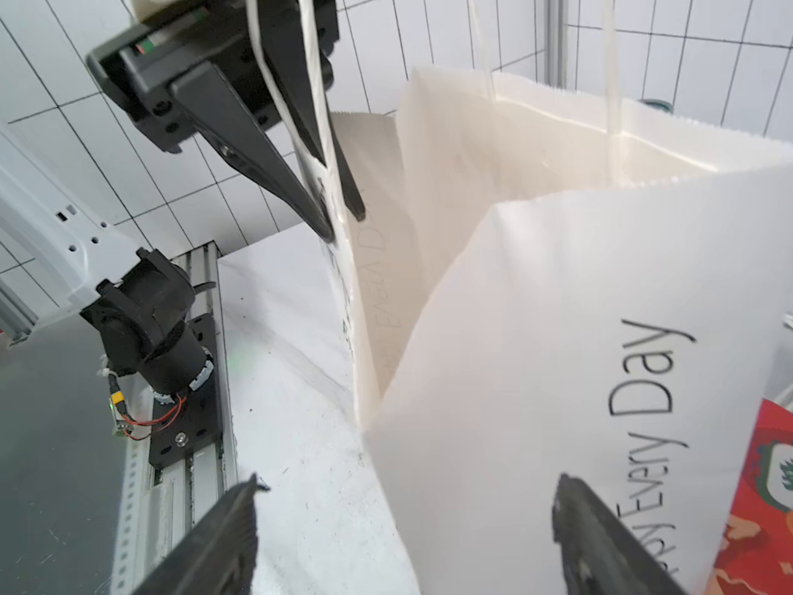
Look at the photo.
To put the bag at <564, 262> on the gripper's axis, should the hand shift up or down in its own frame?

Shift up.

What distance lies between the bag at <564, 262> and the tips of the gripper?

Distance is 6 centimeters.

